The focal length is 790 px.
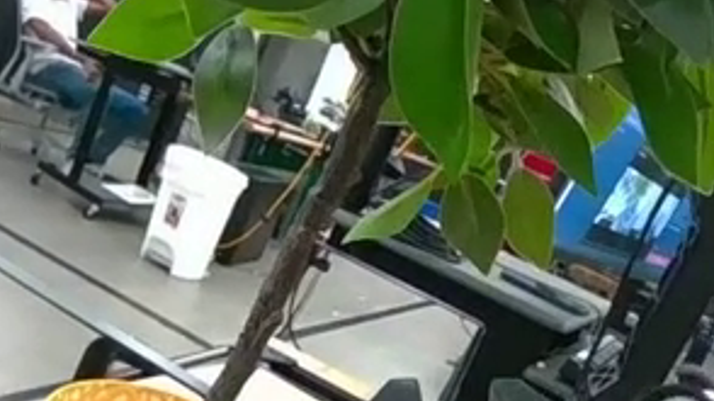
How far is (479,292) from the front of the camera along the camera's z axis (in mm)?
1133

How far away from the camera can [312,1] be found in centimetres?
13.3

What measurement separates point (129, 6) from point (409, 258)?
102.6 centimetres

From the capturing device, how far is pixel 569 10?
0.501 feet

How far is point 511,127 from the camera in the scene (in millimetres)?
206

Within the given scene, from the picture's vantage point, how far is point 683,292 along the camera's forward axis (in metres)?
0.649

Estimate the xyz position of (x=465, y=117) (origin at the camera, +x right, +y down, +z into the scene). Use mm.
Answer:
(20, -15, 145)

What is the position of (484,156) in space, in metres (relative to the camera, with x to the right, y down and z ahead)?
(0.041, -0.014, 0.255)

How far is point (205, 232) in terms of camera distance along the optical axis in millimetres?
4427

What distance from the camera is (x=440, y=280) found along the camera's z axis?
116.7cm

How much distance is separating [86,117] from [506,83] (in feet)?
17.593

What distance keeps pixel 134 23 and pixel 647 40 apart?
128mm

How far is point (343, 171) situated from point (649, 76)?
93 millimetres

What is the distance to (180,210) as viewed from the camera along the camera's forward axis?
442.4 centimetres

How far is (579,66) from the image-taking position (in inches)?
5.84

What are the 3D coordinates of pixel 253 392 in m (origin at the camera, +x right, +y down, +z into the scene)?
(-0.095, 0.178, 0.721)
